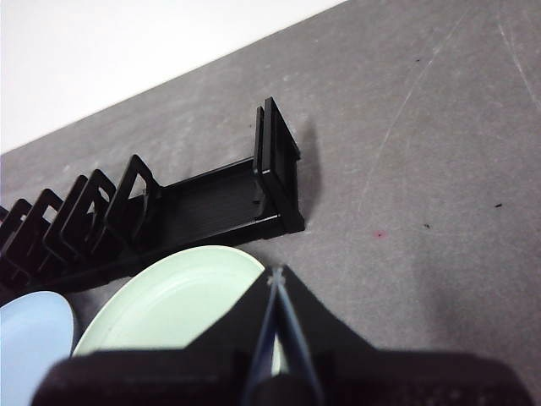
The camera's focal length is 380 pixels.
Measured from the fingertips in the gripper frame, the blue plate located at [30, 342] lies twenty-six centimetres left, twenty-two centimetres down and twenty-one centimetres forward.
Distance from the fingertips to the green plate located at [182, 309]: twenty-five centimetres.
